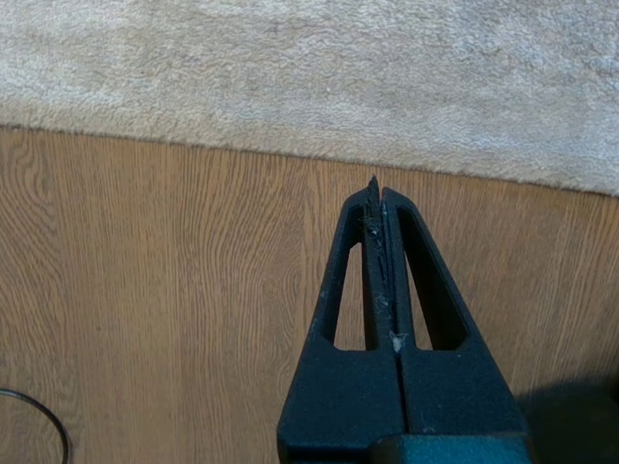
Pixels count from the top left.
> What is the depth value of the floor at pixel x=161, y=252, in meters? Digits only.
0.519
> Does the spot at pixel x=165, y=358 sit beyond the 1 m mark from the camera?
no
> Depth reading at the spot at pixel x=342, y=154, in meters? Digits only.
0.445
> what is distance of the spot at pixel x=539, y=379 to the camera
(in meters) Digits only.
0.543
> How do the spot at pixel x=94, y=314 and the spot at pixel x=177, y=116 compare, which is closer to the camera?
spot at pixel x=177, y=116
